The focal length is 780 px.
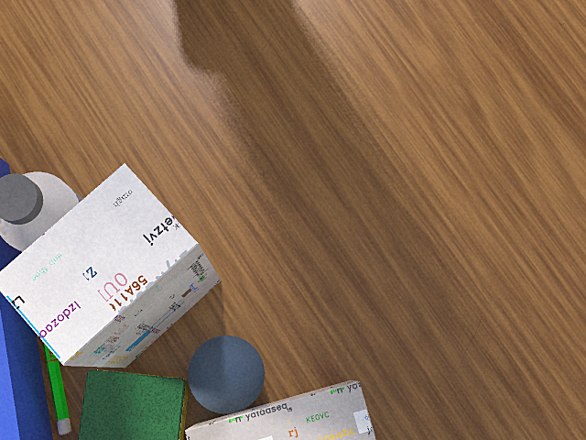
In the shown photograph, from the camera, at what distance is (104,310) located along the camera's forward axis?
0.43 m

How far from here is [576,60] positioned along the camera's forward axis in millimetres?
657

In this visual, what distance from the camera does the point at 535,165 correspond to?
63.9 cm

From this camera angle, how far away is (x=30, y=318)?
432 mm

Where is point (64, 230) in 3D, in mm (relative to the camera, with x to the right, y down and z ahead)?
(-130, 6, 442)

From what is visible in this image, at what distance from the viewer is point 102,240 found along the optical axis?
441 mm

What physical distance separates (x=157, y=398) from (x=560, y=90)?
15.96 inches

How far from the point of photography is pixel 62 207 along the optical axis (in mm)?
511

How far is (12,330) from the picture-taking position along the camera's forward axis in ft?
1.81

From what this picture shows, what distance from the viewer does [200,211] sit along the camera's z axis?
0.63m

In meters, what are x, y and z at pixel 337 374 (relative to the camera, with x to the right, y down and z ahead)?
(0.034, 0.119, 0.604)

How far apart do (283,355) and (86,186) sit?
209 mm

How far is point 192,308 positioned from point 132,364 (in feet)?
0.21

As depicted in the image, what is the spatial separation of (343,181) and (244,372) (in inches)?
6.99
